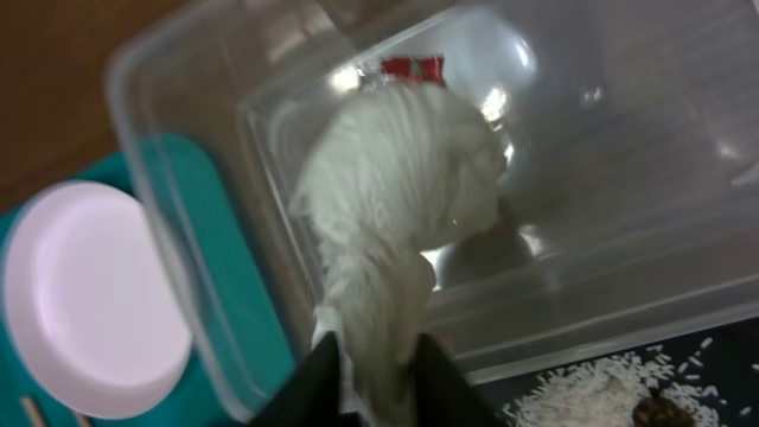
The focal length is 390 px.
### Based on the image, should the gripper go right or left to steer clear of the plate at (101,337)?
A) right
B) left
A) right

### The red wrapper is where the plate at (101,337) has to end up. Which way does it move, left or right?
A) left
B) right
B) right

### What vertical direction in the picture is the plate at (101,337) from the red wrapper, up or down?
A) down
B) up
A) down

